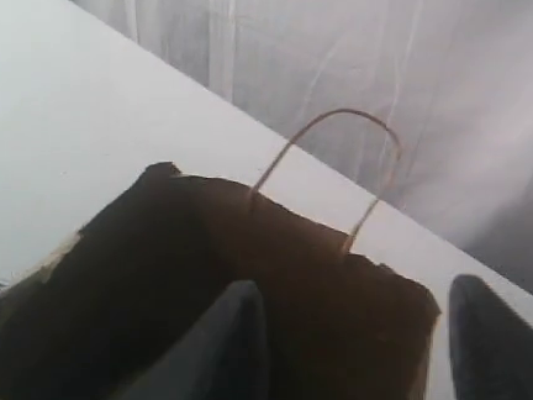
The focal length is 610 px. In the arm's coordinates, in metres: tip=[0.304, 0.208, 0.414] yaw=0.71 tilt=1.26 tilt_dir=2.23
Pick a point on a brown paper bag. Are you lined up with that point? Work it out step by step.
Brown paper bag: pixel (310, 252)
Going straight down, the gripper lands: below the picture
Offset right in the picture ~ 0.009 m
Offset up in the picture ~ 0.176 m
Picture right, in the arm's axes = (cos(yaw), sin(yaw)) = (cos(0.71), sin(0.71)) = (0.758, 0.652)
Picture up, in the arm's axes = (-sin(yaw), cos(yaw)) = (-0.652, 0.758)
Move = offset right * picture right + offset up * picture up = 0.009 * (0.758, 0.652) + 0.176 * (-0.652, 0.758) = (-0.108, 0.139) m
Goal = tip + move = (0.304, 0.208) + (-0.108, 0.139) = (0.196, 0.347) m
Distance to move = sqrt((-0.108)**2 + 0.139**2) = 0.176 m
Lined up (within 0.02 m)? 0.176 >= 0.02, so no
